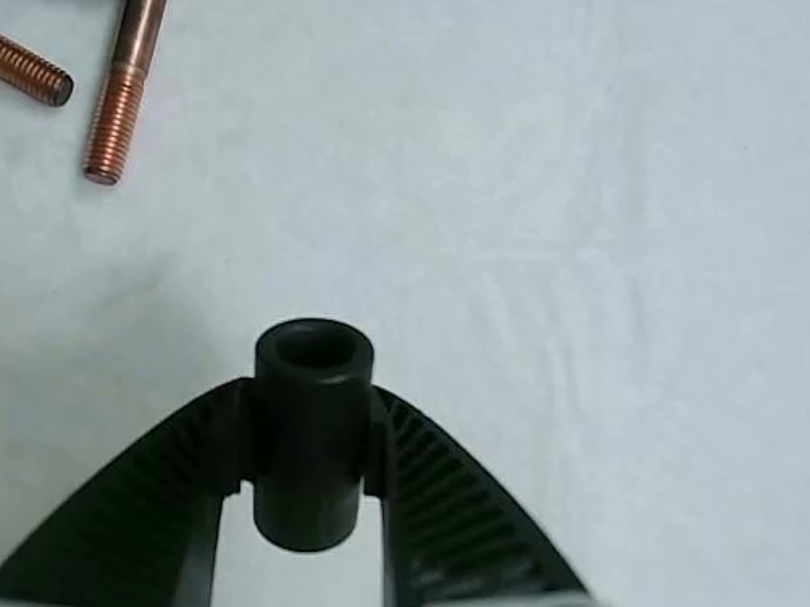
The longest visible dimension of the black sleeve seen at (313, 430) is 4.3 centimetres.
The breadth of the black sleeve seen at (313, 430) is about 2.0 centimetres.
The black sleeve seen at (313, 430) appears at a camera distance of 12.0 centimetres.
